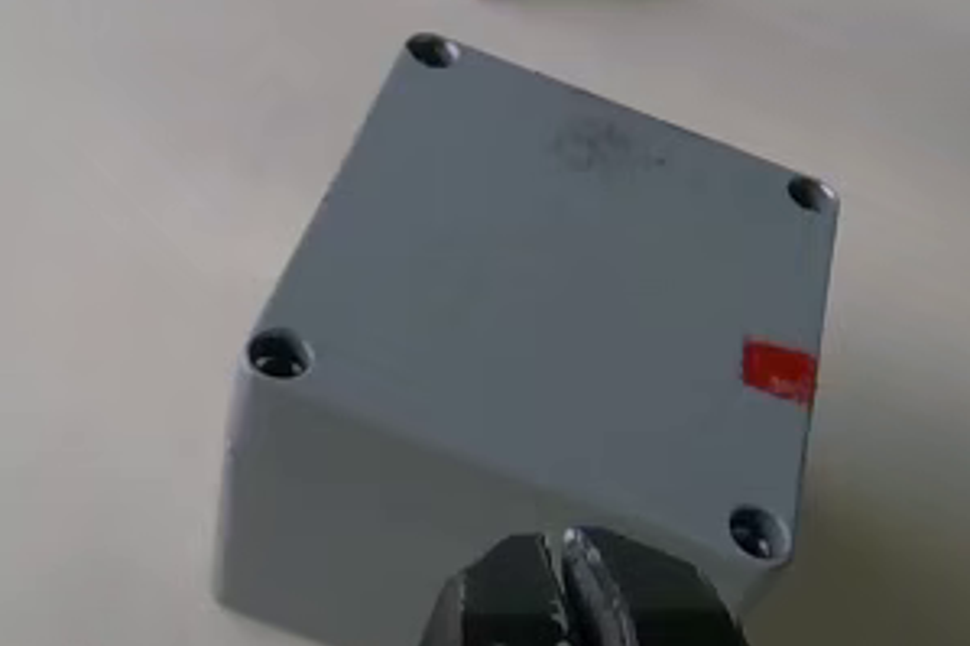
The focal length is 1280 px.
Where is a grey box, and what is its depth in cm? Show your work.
Pixel: (549, 303)
Edge pixels: (270, 299), (798, 489)
Apparent size = sqrt((798 - 270)**2 + (489 - 299)**2) = 561 px
Actual size ~ 7.3 cm
Distance from the camera = focal length * actual size / apparent size = 1280 * 7.3 / 561 = 16.7 cm
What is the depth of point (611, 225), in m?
0.188
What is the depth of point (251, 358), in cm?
16.0
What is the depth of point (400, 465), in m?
0.162
